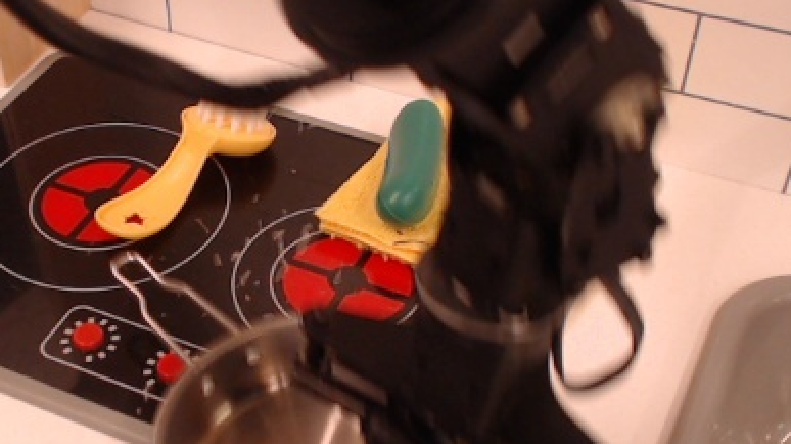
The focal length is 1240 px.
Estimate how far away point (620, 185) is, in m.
0.28
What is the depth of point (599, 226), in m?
0.29
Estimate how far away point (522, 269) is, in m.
0.30
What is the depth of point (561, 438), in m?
0.34
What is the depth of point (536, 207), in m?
0.28
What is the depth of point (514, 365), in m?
0.33
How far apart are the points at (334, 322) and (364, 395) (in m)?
0.03
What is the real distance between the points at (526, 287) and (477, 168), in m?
0.03
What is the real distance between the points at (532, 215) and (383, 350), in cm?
8.4
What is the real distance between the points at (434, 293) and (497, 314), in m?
0.02
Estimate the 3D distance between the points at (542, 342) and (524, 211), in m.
0.08
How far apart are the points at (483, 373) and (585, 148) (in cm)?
8.4
